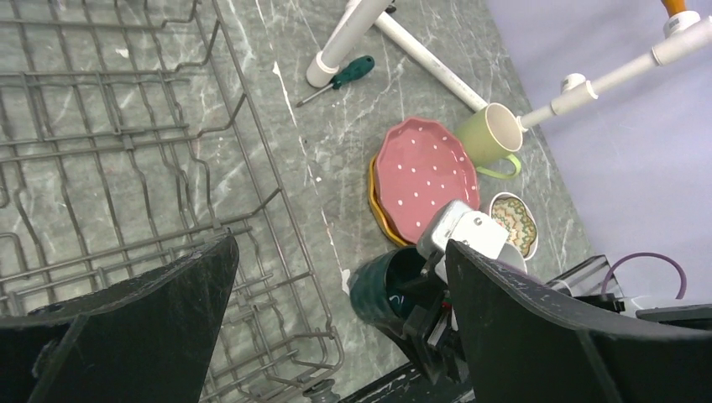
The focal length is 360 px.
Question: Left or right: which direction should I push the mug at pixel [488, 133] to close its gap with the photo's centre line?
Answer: Left.

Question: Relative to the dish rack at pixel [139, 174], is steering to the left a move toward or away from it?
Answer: Toward.

